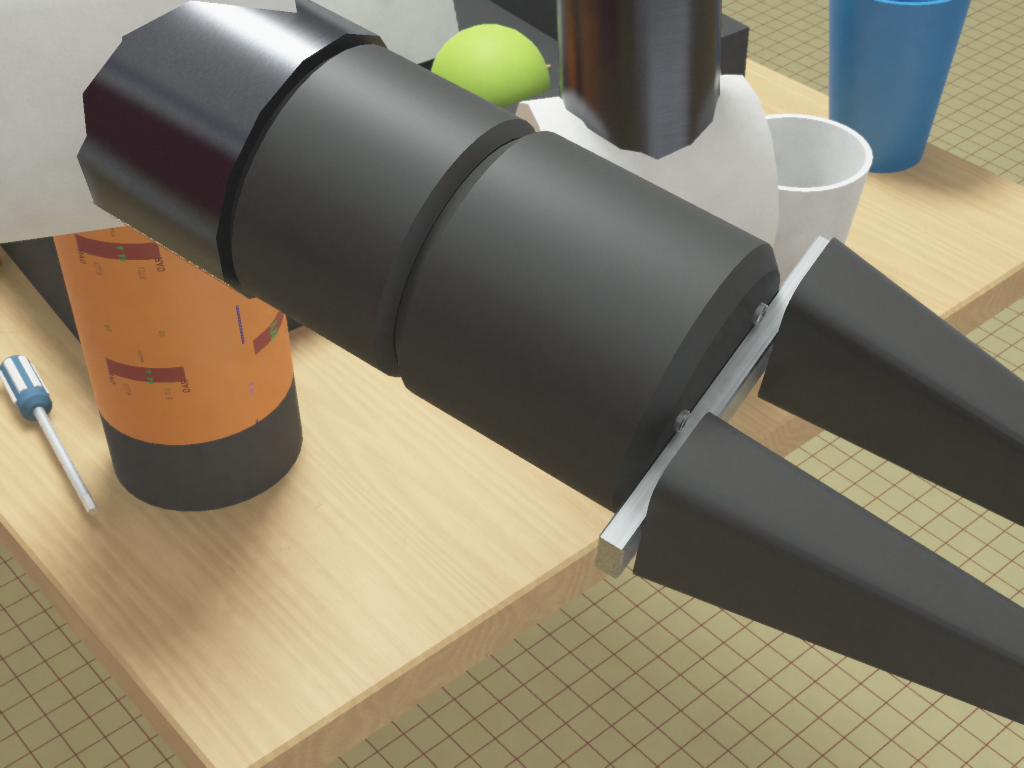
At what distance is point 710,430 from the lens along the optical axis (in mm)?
294

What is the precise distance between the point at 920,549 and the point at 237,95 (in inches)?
6.78

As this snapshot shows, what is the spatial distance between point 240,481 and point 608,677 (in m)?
0.92

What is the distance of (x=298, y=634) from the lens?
0.60 meters

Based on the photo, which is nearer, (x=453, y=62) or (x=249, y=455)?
(x=249, y=455)

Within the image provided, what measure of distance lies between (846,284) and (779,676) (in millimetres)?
1246

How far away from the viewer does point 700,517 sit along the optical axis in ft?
0.94

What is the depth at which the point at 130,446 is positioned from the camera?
2.115 ft

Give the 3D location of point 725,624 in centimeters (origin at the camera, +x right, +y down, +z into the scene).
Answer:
(22.4, 25.2, 155.9)

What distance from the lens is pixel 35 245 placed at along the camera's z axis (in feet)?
2.47

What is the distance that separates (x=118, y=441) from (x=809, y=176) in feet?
1.23

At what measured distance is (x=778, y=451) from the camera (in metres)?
0.71

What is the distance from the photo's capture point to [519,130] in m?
0.33

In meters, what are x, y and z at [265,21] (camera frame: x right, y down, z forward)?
(-0.056, -0.082, 0.335)

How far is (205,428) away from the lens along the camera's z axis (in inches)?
24.86

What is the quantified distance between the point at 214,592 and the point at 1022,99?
82.18 inches

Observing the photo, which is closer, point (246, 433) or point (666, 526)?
point (666, 526)

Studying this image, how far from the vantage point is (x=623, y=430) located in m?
0.30

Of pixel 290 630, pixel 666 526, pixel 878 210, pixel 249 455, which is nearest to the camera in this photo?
pixel 666 526

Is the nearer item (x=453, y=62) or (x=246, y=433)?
(x=246, y=433)

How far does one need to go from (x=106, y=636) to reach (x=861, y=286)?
1.297 ft

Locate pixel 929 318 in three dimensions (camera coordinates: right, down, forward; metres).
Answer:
(0.089, -0.014, 0.315)

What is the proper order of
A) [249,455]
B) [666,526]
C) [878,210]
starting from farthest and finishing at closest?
[878,210] → [249,455] → [666,526]
